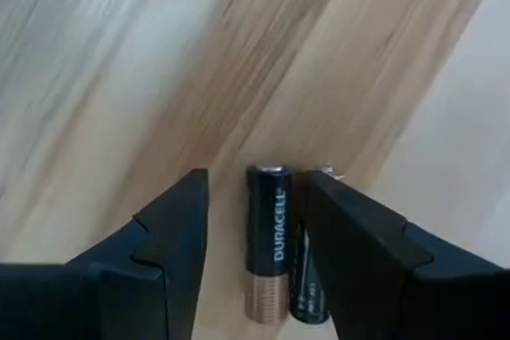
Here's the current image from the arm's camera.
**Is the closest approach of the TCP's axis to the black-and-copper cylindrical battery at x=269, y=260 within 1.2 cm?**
No.

